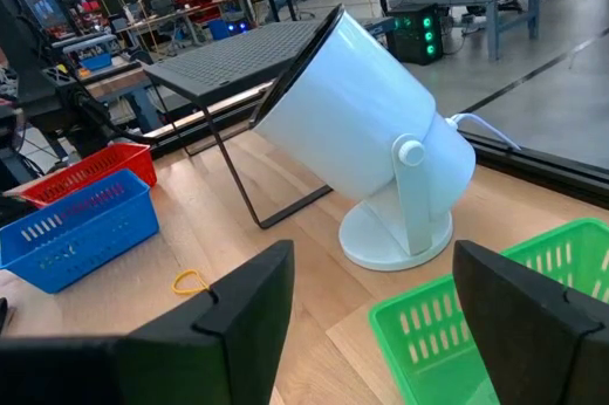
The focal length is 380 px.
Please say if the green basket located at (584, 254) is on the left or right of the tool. My answer: right.
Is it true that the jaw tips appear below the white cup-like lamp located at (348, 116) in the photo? Yes.
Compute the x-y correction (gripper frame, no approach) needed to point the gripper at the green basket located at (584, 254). The gripper should go 0.139 m right and 0.063 m down.
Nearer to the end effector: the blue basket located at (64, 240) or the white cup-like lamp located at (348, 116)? I'd say the white cup-like lamp.
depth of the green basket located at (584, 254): It's 0.235 m away.
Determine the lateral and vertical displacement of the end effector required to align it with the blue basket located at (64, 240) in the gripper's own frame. Aligning the claw with the blue basket located at (64, 240) in the tool frame takes 0.294 m left and 0.124 m down.
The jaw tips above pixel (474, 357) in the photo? Yes.
